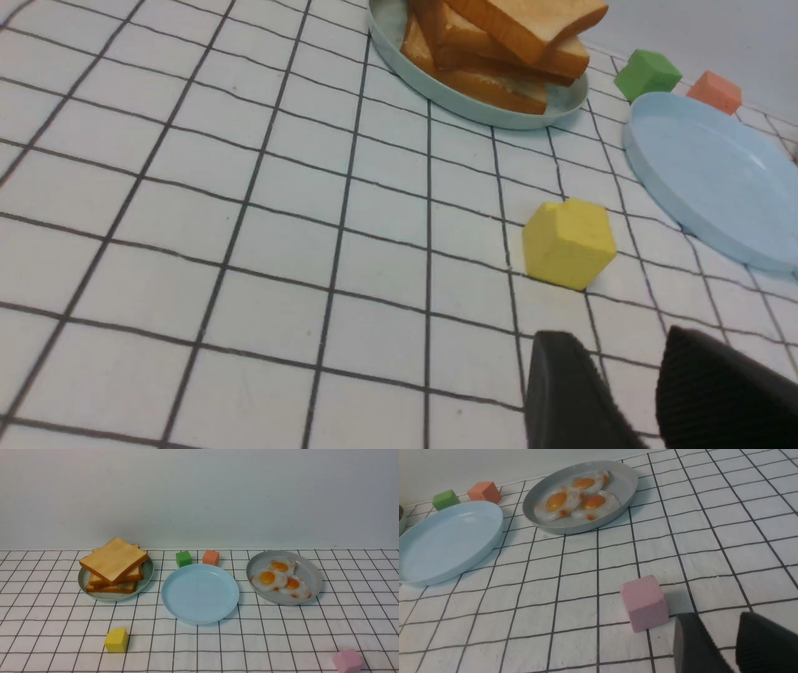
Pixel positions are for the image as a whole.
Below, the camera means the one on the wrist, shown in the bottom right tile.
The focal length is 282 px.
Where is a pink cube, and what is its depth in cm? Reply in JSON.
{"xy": [645, 603], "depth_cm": 24.4}
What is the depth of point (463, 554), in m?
0.42
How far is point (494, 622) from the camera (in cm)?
31.7
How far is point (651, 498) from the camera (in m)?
0.42
